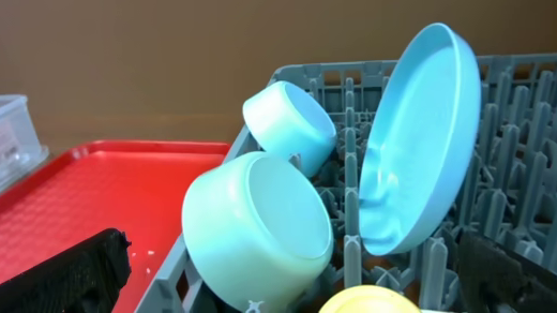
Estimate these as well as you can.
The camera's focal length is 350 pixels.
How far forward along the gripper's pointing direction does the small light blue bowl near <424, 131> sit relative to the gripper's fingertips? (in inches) 7.6 in
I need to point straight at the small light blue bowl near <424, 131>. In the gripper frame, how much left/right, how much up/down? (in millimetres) right: 112 mm / down: 60 mm
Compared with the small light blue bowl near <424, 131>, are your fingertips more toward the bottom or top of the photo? bottom
